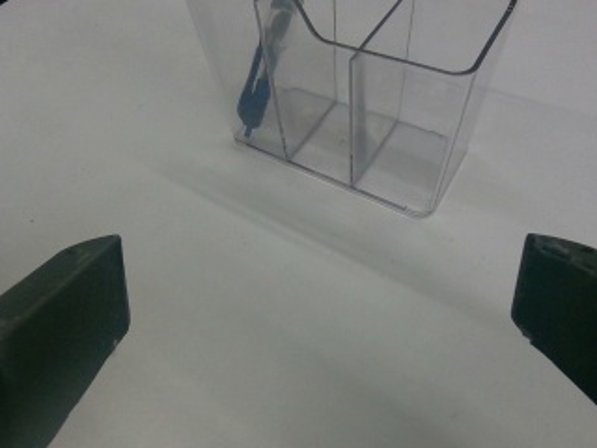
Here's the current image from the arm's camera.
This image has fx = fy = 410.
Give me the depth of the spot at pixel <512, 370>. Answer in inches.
6.4 inches
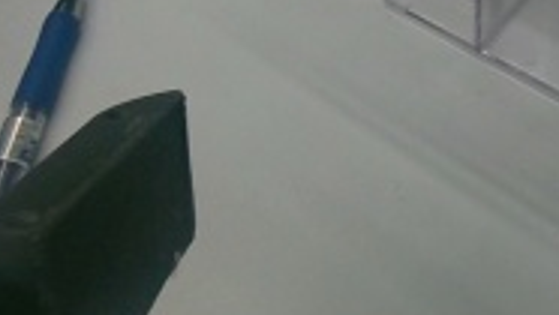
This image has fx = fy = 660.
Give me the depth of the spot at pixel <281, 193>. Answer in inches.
7.9 inches
